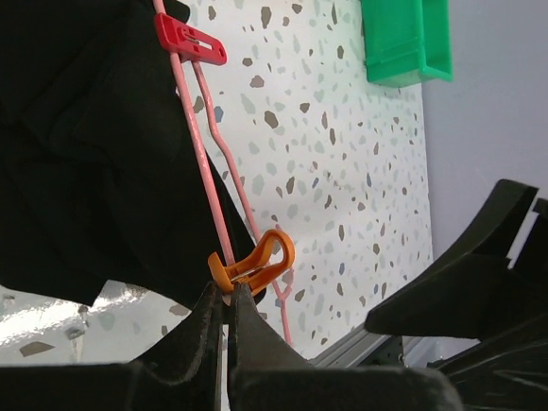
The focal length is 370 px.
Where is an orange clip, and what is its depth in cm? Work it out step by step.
Position in the image: (250, 271)
Edges: (215, 281), (294, 249)
Size in pixels = √((294 − 215)² + (281 − 249)²) = 85 px
Physical size ≈ 3.3 cm
Depth = focal length × physical size / size in pixels = 370 × 3.3 / 85 = 14.4 cm
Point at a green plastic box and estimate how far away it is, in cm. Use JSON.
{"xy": [406, 29], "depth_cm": 46.4}
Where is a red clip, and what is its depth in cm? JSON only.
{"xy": [196, 46], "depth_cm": 15.8}
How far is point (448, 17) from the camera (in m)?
0.53
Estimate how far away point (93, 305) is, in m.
0.24
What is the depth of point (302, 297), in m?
0.41
